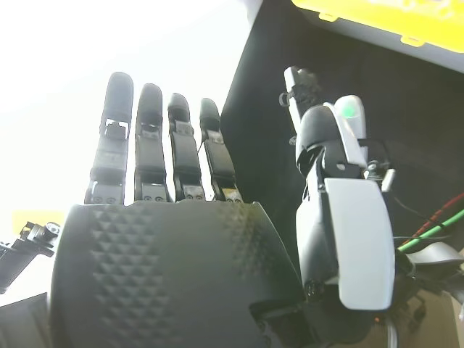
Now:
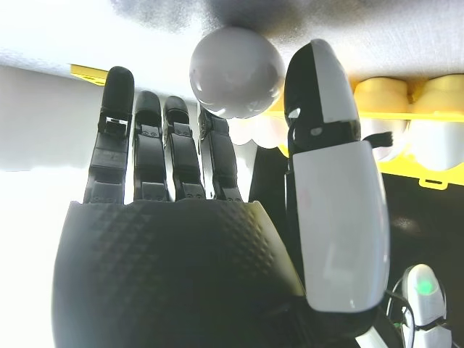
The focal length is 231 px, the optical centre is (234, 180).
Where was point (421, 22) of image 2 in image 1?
out of view
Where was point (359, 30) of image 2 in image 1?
out of view
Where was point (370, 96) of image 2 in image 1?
out of view
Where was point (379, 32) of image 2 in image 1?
out of view
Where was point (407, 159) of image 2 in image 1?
[402, 11]
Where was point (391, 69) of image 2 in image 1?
out of view
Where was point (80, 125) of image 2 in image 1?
out of view
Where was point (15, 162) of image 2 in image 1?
out of view
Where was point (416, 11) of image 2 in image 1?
out of view
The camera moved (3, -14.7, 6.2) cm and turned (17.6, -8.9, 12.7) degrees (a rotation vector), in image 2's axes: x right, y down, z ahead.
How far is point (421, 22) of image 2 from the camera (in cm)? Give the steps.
In image 1: out of view, so can't triangulate
Depth ~ 8.6 cm
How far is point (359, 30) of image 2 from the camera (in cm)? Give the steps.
In image 1: out of view, so can't triangulate
Depth ~ 9.7 cm
